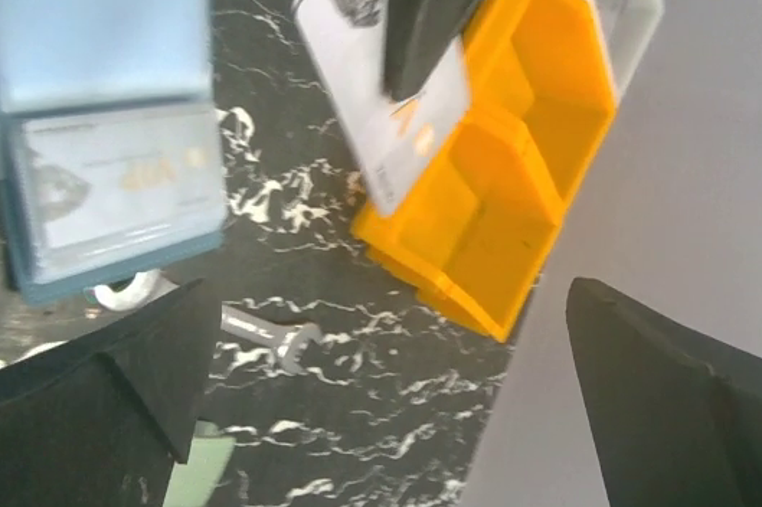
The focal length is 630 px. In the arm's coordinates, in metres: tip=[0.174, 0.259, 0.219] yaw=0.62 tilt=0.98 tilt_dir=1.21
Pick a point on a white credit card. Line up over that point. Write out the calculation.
White credit card: at (398, 131)
Where the gripper would land: (42, 150)
Offset right in the image ~ 0.039 m
Offset up in the image ~ 0.025 m
Image right, in the arm's axes = (cos(yaw), sin(yaw)) = (cos(0.62), sin(0.62)) = (0.814, 0.581)
Image up, in the arm's axes = (-sin(yaw), cos(yaw)) = (-0.581, 0.814)
Move = offset right * image right + offset up * image up = 0.039 * (0.814, 0.581) + 0.025 * (-0.581, 0.814) = (0.017, 0.043) m
New position = tip + move = (0.174, 0.259) + (0.017, 0.043) = (0.191, 0.302) m
Length of the move = sqrt(0.017**2 + 0.043**2) = 0.046 m
Already lined up (within 0.02 m)? 0.046 >= 0.02, so no
